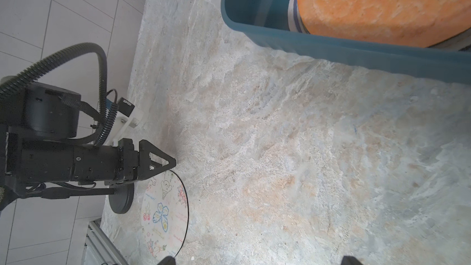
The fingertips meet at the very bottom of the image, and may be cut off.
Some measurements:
Where's the cartoon coaster at (x=164, y=207) relative to the claw, left or right?
Answer: Left.
depth of the cartoon coaster at (x=164, y=207)
Answer: 16.5 inches.
